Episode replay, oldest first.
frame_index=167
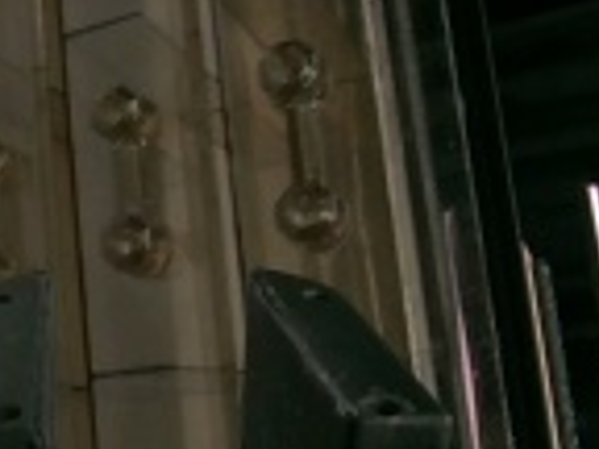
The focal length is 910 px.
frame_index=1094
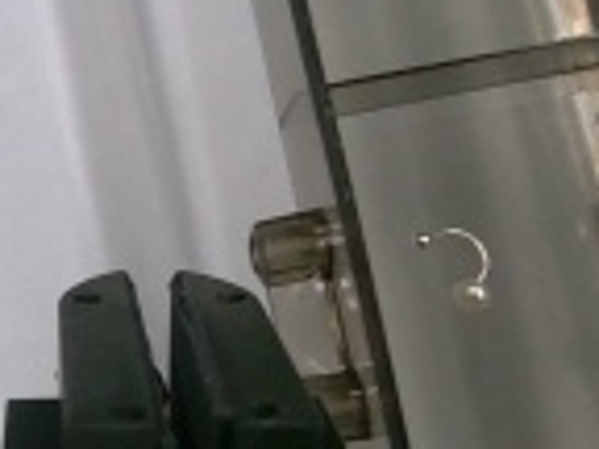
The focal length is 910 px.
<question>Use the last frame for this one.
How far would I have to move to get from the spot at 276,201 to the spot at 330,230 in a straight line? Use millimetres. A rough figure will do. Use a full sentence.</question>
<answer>The spot at 276,201 and the spot at 330,230 sit about 52 millimeters from each other.</answer>
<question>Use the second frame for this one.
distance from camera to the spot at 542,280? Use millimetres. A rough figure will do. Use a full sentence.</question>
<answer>The camera's distance to the spot at 542,280 comes out to 202 millimeters.</answer>
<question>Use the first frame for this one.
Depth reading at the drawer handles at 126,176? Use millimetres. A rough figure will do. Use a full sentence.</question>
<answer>In camera coordinates, the drawer handles at 126,176 have a depth of 173 millimeters.</answer>
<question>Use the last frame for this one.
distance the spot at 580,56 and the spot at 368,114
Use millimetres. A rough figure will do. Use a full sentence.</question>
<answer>The real-world distance between the spot at 580,56 and the spot at 368,114 is approximately 46 millimeters.</answer>
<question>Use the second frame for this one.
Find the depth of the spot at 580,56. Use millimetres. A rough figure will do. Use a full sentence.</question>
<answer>The spot at 580,56 sits 211 millimeters from the camera.</answer>
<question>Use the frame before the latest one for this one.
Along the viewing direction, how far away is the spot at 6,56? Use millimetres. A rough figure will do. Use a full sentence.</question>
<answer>The spot at 6,56 sits 187 millimeters from the camera.</answer>
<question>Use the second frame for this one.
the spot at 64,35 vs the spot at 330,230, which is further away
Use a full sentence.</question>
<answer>Of the pair the spot at 64,35 and the spot at 330,230, the one farther out is the spot at 64,35.</answer>
